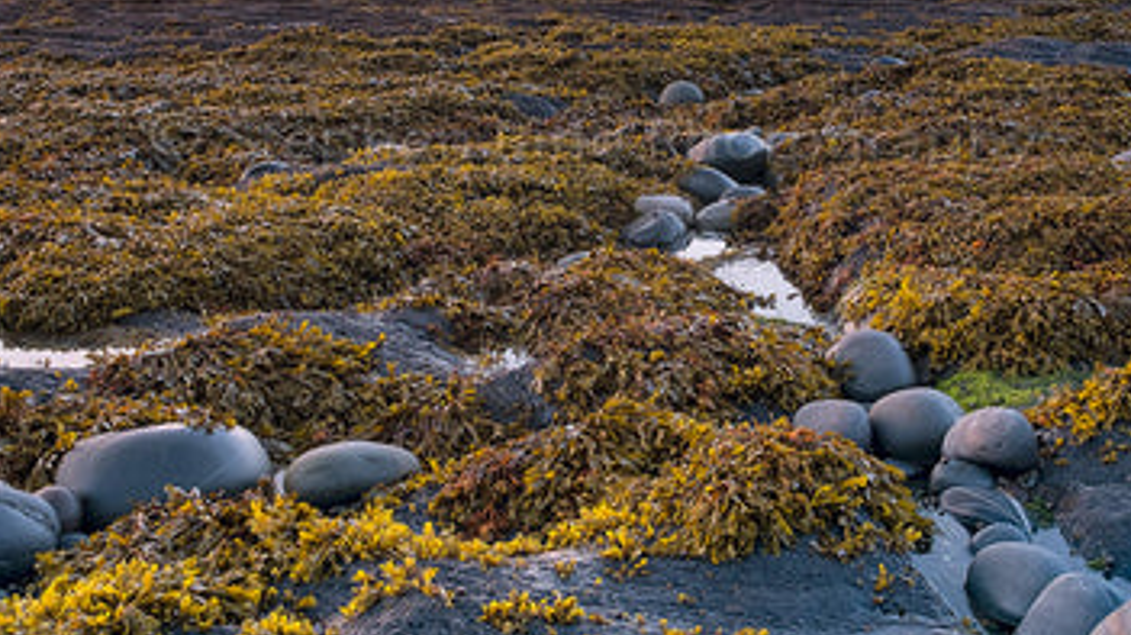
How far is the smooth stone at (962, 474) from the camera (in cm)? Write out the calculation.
Edge pixels: (928, 482), (994, 476)
Physical size ≈ 23.6 cm
Size in pixels = √((994 - 928)² + (482 - 476)²) = 66 px
Focal length ≈ 1090 px
Distance = focal length · physical size / size in pixels = 1090 · 23.6 / 66 = 389.8 cm
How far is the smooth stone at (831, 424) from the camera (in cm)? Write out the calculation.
Edge pixels: (792, 416), (872, 440)
Physical size ≈ 31.6 cm
Size in pixels = √((872 - 792)² + (440 - 416)²) = 84 px
Distance = focal length · physical size / size in pixels = 1090 · 31.6 / 84 = 410.0 cm
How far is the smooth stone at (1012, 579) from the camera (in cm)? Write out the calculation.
Edge pixels: (1044, 546), (977, 616)
Physical size ≈ 27.6 cm
Size in pixels = √((1044 - 977)² + (616 - 546)²) = 97 px
Distance = focal length · physical size / size in pixels = 1090 · 27.6 / 97 = 310.1 cm
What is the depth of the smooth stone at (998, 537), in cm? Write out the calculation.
Edge pixels: (967, 547), (1028, 532)
Physical size ≈ 19.8 cm
Size in pixels = √((1028 - 967)² + (547 - 532)²) = 63 px
Distance = focal length · physical size / size in pixels = 1090 · 19.8 / 63 = 342.6 cm
